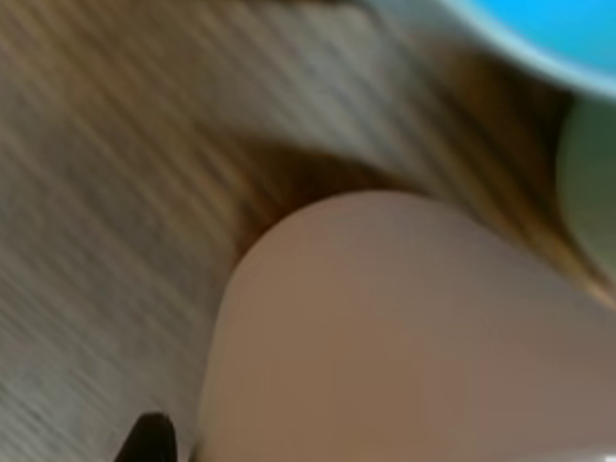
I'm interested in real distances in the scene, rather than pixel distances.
[INFO] d(the point at (129, 95), the point at (317, 157)): 4.0 cm
[INFO] the point at (550, 110) ↔ the point at (80, 84) distance: 9.5 cm
[INFO] the point at (88, 403) z-depth: 14.8 cm
[INFO] depth of the point at (257, 129): 13.8 cm
[INFO] the point at (80, 84) distance from lens: 12.8 cm
